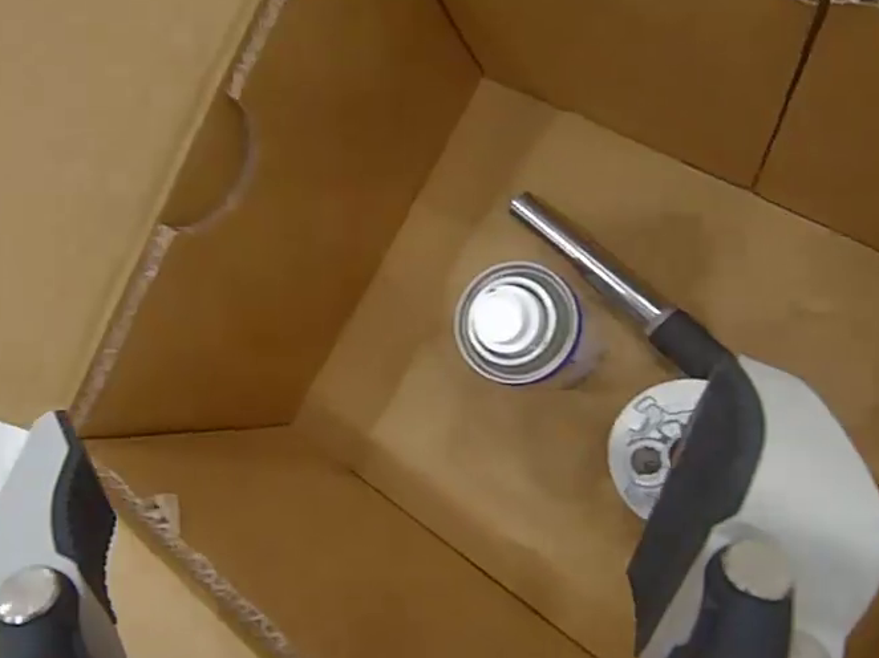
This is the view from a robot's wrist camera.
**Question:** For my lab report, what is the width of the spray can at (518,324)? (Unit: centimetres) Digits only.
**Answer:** 4.5

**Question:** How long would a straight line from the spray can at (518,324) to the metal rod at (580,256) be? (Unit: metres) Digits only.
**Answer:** 0.101

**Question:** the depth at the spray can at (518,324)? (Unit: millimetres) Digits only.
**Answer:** 215

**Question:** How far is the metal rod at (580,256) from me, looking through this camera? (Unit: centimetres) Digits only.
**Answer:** 30.0

